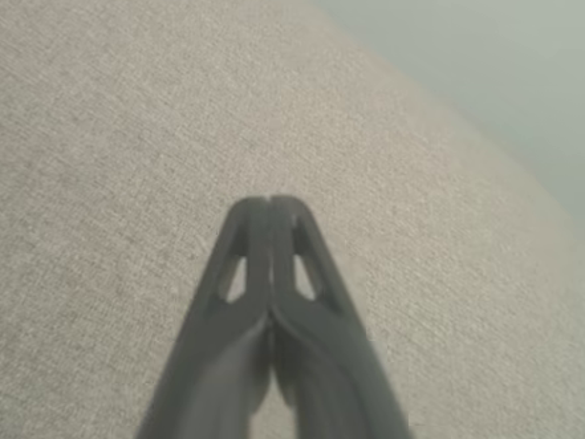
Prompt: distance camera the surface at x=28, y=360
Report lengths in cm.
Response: 17.8

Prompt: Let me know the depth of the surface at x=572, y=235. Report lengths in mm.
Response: 505

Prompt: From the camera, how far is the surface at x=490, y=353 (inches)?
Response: 12.3

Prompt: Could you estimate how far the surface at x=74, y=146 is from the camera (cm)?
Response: 22.5

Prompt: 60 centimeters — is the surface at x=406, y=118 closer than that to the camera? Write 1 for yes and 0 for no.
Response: 1

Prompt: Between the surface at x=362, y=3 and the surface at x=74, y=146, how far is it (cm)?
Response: 62.9

